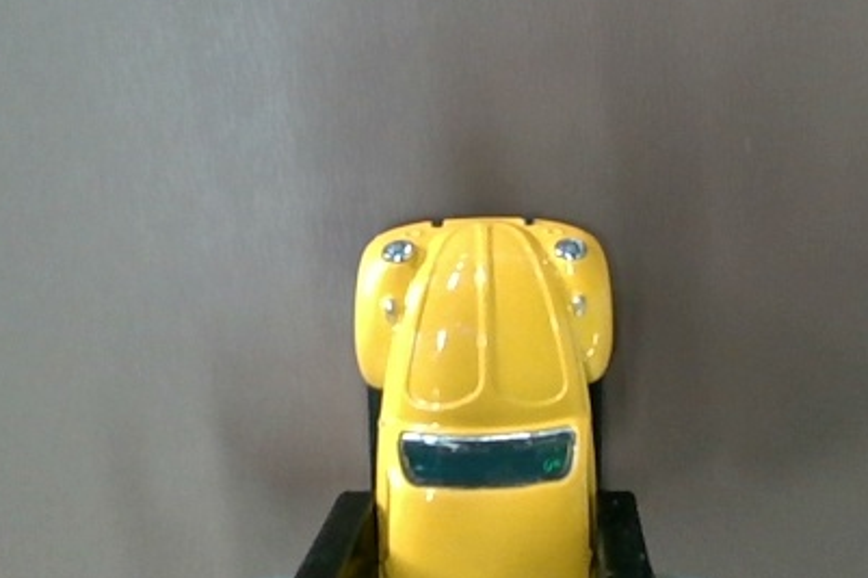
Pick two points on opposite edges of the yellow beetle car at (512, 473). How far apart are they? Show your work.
Physical size ≈ 3.7 cm
Endpoints: (375, 473), (596, 473)
Apparent size = 596 - 375 = 221 px
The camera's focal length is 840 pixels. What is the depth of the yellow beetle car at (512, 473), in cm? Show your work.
Depth = focal length · physical size / apparent size = 840 · 3.7 / 221 = 14.1 cm
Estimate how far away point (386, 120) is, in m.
0.165
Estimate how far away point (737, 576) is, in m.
0.180
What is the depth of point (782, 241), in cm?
17.3
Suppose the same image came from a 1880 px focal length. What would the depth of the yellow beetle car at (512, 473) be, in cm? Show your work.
Depth = focal length · physical size / apparent size = 1880 · 3.7 / 221 = 31.5 cm
